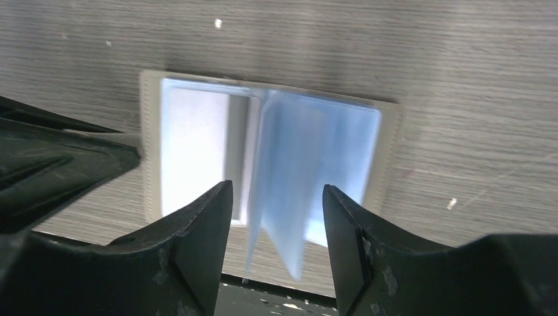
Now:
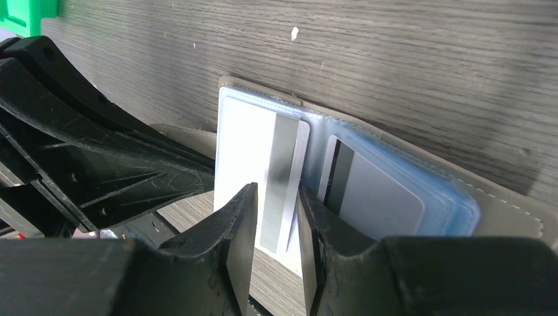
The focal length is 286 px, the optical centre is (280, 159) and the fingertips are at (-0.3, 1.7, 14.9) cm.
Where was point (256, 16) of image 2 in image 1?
[180, 12]
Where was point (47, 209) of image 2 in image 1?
out of view
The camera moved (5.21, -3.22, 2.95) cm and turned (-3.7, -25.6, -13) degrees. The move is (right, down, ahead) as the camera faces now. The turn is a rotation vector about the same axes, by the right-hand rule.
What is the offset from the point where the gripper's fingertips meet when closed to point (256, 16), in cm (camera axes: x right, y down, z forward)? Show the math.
Match in image 1: (180, 12)
Lens distortion: small
Corrected for the turn = (180, 12) rotated by (3.7, 25.6, 13) degrees = (347, -12)
Disparity in x = 347 - 256 = 91 px
Pixels from centre = 347 - 280 = 67 px
Depth = (focal length * move right - pixels from centre * move ahead) / disparity = (286 * 5.21 - 67 * 2.95) / 91 = (1490.06 - 197.65) / 91 = 1292.41 / 91 = 14.2 cm
Right of the camera = (x - centre x) * depth / focal length = (256 - 280) * 14.2 / 286 = -1.2 cm
Down from the camera = (y - centre y) * depth / focal length = (16 - 159) * 14.2 / 286 = -7.1 cm
From the fingertips = (right, down, depth) - fingertips = (-1.2, -7.1, 14.2) - (-0.3, 1.7, 14.9) = (-0.9, -8.8, -0.7) cm
Would the fingertips close on that exact spot? no
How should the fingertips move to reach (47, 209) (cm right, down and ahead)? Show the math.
Match in image 1: out of view, so can't triangulate
Depth: about 15.7 cm
Right of the camera: about -13.0 cm
Down from the camera: about 2.8 cm
From the fingertips = (right, down, depth) - fingertips = (-13.0, 2.8, 15.7) - (-0.3, 1.7, 14.9) = (-12.7, 1.1, 0.8) cm
Would the fingertips close on that exact spot? no
